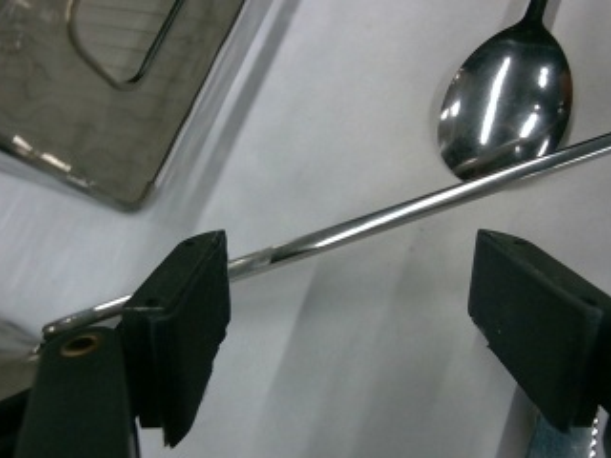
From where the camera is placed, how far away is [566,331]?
0.209ft

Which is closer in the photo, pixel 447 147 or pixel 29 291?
pixel 447 147

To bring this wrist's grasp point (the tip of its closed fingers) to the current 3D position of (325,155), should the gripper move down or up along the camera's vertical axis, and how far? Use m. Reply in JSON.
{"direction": "up", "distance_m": 0.034}

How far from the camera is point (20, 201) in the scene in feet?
0.597

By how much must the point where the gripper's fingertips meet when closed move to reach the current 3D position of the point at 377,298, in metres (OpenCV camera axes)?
(0.009, 0.014, 0.015)

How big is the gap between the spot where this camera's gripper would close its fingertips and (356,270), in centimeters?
2.0

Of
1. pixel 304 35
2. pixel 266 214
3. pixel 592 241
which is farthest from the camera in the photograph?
pixel 304 35

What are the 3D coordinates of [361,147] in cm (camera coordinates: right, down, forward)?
(2.0, -2.9, 14.6)

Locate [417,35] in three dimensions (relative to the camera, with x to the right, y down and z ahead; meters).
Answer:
(0.042, -0.073, 0.154)

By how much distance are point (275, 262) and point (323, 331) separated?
0.028m

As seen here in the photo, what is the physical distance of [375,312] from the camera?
127 mm

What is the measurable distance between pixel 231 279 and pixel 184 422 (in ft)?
0.245

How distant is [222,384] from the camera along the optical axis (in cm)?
13.3

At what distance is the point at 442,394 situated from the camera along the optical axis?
11.5 centimetres

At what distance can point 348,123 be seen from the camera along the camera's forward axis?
0.493 ft

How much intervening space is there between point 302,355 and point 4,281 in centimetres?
12.9

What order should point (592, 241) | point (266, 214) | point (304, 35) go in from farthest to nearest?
point (304, 35) > point (266, 214) > point (592, 241)

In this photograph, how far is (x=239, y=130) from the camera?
0.533 feet

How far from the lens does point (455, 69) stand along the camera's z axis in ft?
0.477

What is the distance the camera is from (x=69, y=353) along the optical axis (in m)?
0.062

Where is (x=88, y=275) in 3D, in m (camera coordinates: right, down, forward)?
(-0.082, 0.018, 0.160)

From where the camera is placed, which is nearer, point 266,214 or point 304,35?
point 266,214

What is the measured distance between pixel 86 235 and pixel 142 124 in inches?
2.06

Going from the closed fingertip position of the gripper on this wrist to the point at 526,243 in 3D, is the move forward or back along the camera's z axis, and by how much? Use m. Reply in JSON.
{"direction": "back", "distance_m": 0.030}

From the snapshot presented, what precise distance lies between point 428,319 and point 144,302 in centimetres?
8.4

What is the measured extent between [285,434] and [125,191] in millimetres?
99

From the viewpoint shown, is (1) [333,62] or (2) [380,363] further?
(1) [333,62]
